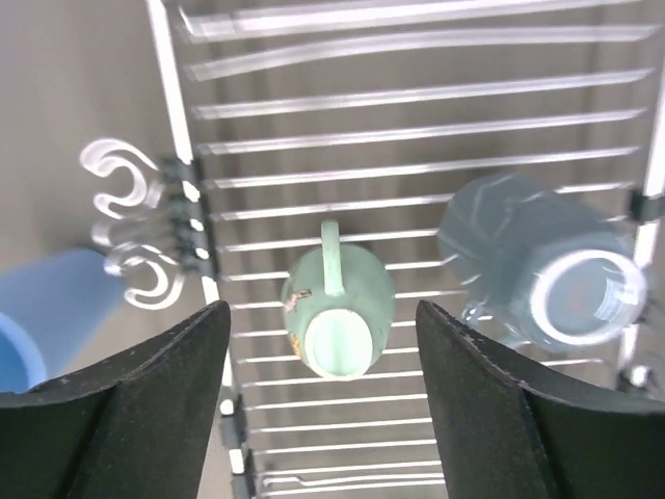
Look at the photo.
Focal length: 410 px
1. Which appears later when sweeping across the photo from right to left, the blue tumbler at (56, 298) or the light green mug?
The blue tumbler.
2. To push the blue tumbler closer to the light green mug, which way in the camera image should the gripper shove it, left or right?
Right.
